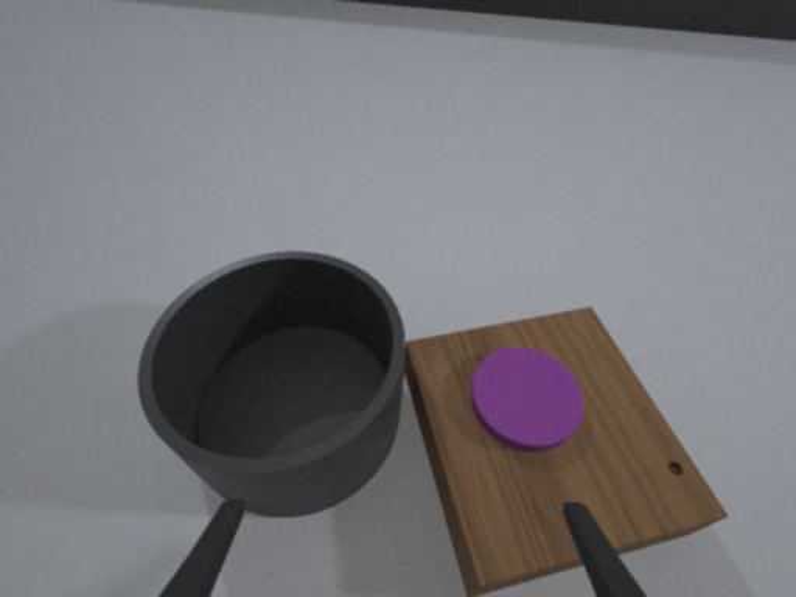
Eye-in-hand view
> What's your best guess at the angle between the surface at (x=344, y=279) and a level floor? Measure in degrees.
89
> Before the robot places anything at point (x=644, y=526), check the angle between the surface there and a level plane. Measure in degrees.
0
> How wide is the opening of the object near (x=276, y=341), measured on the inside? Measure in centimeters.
9
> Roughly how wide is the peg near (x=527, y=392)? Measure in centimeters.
4
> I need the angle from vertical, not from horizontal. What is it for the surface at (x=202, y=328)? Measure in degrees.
1
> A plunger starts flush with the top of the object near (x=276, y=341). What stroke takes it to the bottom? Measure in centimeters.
5
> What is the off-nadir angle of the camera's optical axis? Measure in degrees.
40
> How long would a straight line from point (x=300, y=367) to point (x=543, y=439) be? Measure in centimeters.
12
